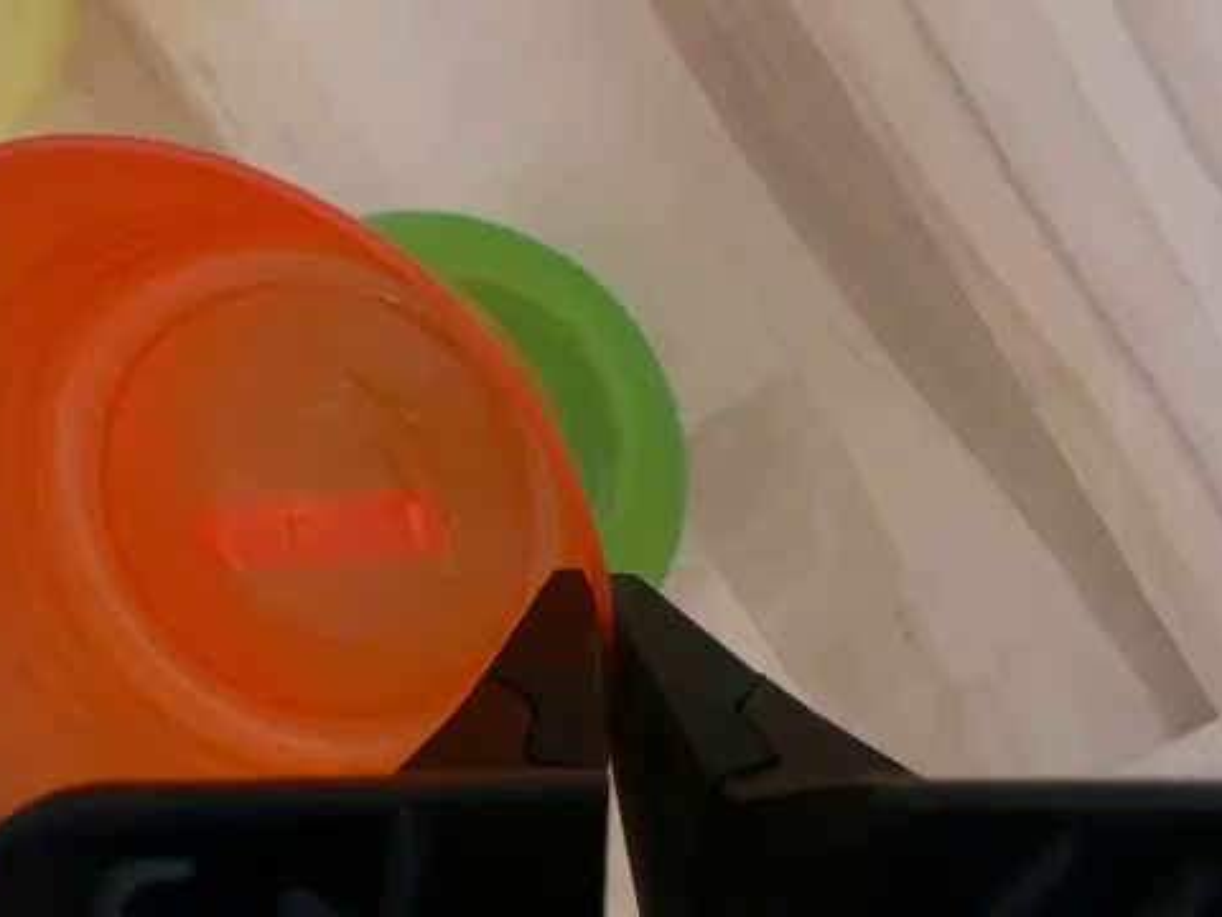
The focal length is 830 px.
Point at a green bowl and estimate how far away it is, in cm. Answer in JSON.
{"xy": [617, 406], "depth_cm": 22.0}
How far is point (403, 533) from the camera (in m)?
0.139
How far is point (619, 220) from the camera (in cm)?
21.3
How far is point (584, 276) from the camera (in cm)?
21.6
